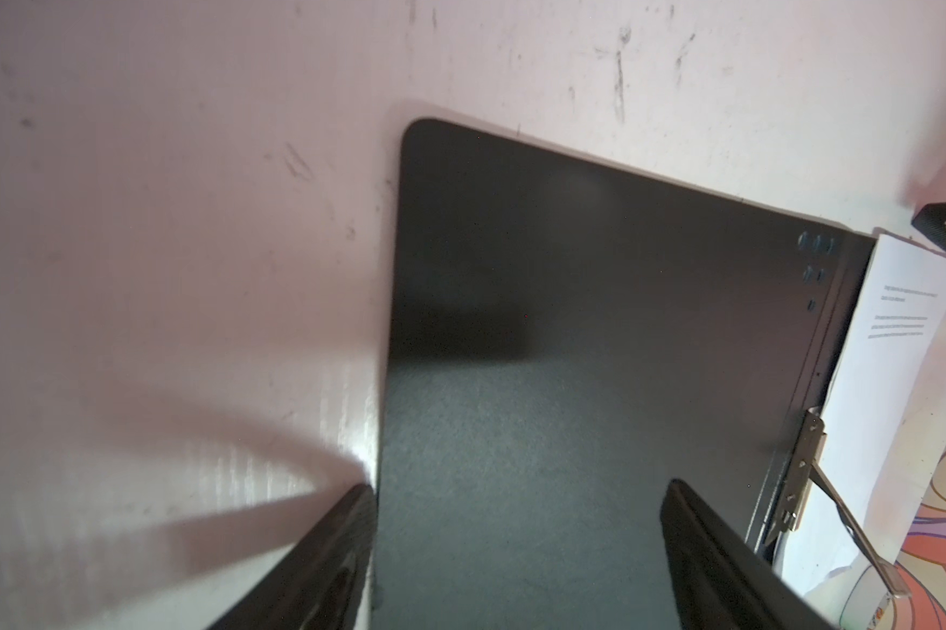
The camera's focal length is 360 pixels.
the black cover at pixel (619, 316) distance (gripper tips) (inches) = 3
